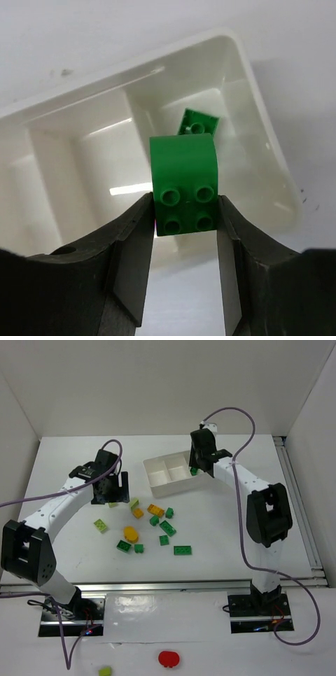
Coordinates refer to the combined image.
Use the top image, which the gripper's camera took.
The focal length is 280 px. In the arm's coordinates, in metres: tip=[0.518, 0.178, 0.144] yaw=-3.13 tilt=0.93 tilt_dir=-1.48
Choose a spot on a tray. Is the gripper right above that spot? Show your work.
Tray: pixel (264, 126)
Spot straight below the gripper: (185, 201)
Gap right in the picture ≈ 0.046 m
Gap up in the picture ≈ 0.045 m
Picture right, in the arm's axes = (cos(yaw), sin(yaw)) = (cos(-3.13), sin(-3.13)) = (-1.000, -0.012)
Picture up, in the arm's axes = (-sin(yaw), cos(yaw)) = (0.012, -1.000)
Move = gap right × picture right + gap up × picture up = 0.046 × (-1.000, -0.012) + 0.045 × (0.012, -1.000) = (-0.045, -0.046) m
Goal = tip + move = (0.518, 0.178) + (-0.045, -0.046) = (0.473, 0.132) m
Distance to move = √((-0.045)² + (-0.046)²) = 0.064 m
Lined up (within 0.02 m)? 0.064 ≥ 0.02, so no
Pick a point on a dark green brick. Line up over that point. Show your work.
Dark green brick: pixel (183, 168)
Spot straight below the gripper: (185, 201)
Gap right in the picture ≈ 0.002 m
Gap up in the picture ≈ 0.017 m
Picture right, in the arm's axes = (cos(yaw), sin(yaw)) = (cos(-3.13), sin(-3.13)) = (-1.000, -0.012)
Picture up, in the arm's axes = (-sin(yaw), cos(yaw)) = (0.012, -1.000)
Move = gap right × picture right + gap up × picture up = 0.002 × (-1.000, -0.012) + 0.017 × (0.012, -1.000) = (-0.002, -0.017) m
Goal = tip + move = (0.518, 0.178) + (-0.002, -0.017) = (0.516, 0.161) m
Distance to move = √((-0.002)² + (-0.017)²) = 0.017 m
Lined up before the move (within 0.02 m)? 0.017 < 0.02, so yes
